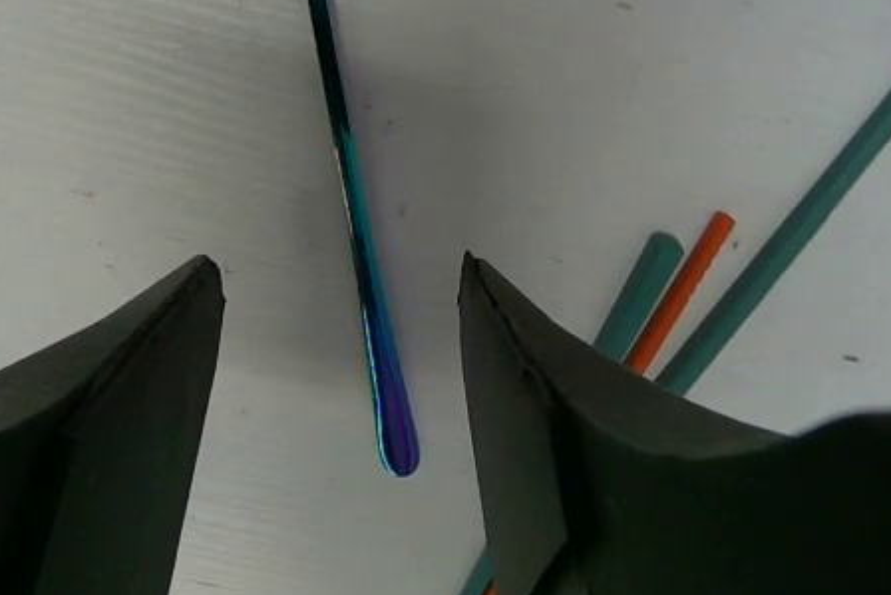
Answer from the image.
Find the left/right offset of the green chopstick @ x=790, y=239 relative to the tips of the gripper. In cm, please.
right 10.8 centimetres

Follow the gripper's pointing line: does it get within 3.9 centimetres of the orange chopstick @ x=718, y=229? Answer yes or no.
no

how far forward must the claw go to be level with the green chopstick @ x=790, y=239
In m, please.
about 0.028 metres

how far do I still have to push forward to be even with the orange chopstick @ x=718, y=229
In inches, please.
about 1.2 inches

